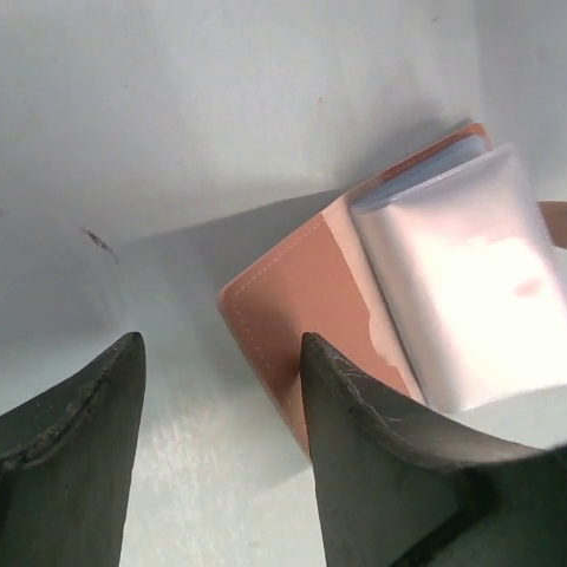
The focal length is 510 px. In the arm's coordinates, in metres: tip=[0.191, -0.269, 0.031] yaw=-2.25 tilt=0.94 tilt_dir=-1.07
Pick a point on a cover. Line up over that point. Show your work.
Cover: pixel (302, 289)
Where the gripper would land: (192, 336)
Gap right in the picture ≈ 0.039 m
Gap up in the picture ≈ 0.015 m
Picture right, in the arm's axes = (cos(yaw), sin(yaw)) = (cos(-2.25), sin(-2.25)) = (-0.628, -0.778)
Picture up, in the arm's axes = (-sin(yaw), cos(yaw)) = (0.778, -0.628)
Move = gap right * picture right + gap up * picture up = 0.039 * (-0.628, -0.778) + 0.015 * (0.778, -0.628) = (-0.013, -0.040) m
Goal = tip + move = (0.191, -0.269) + (-0.013, -0.040) = (0.178, -0.309) m
Length of the move = sqrt((-0.013)^2 + (-0.040)^2) = 0.042 m
Lined up already (within 0.02 m)? 0.042 >= 0.02, so no
